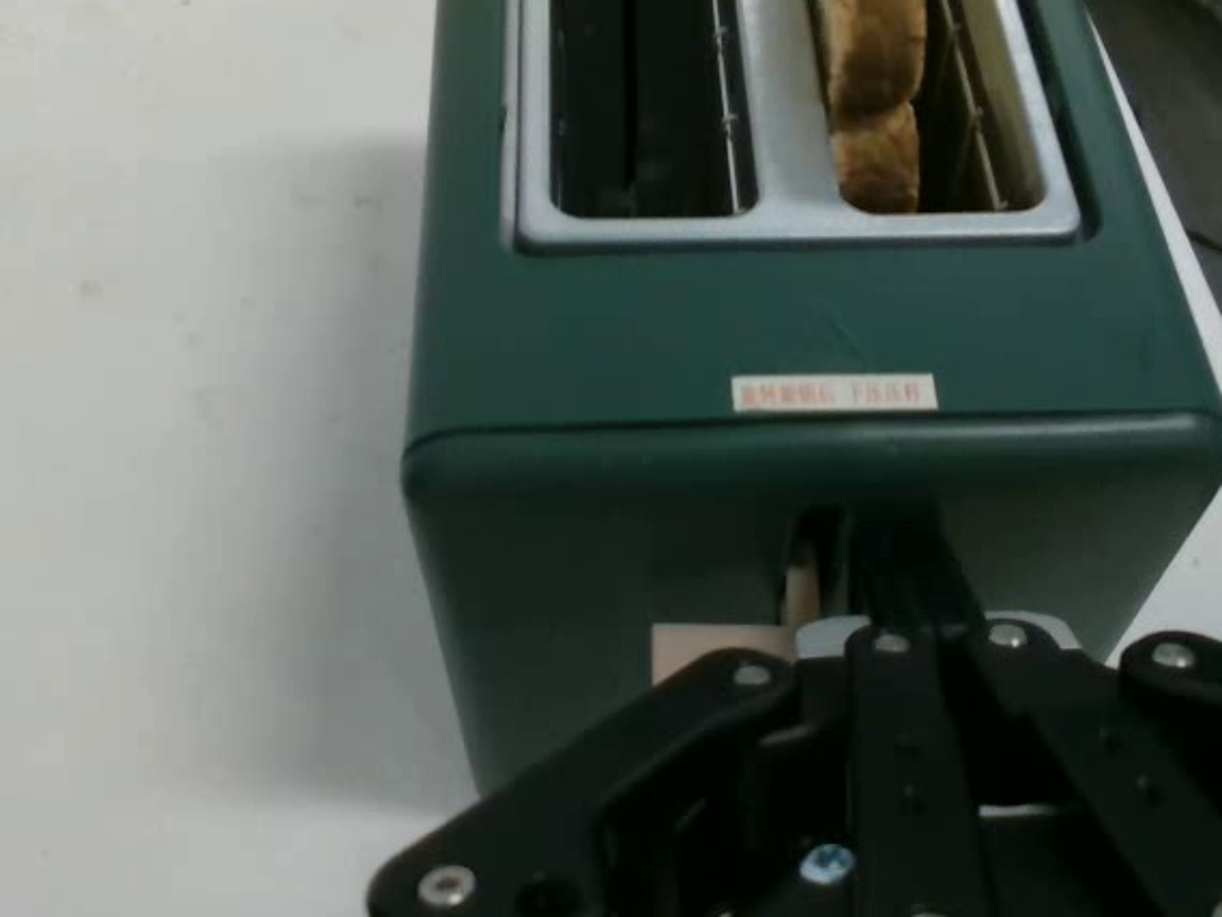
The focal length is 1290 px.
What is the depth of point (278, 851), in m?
0.310
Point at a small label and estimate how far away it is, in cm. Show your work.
Pixel: (834, 394)
Edge pixels: (731, 394), (935, 394)
Apparent size = 935 - 731 = 204 px
Actual size: about 3.1 cm
Distance from the camera = focal length * actual size / apparent size = 1290 * 3.1 / 204 = 19.6 cm
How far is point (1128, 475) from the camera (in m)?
0.200
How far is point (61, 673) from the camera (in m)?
0.336
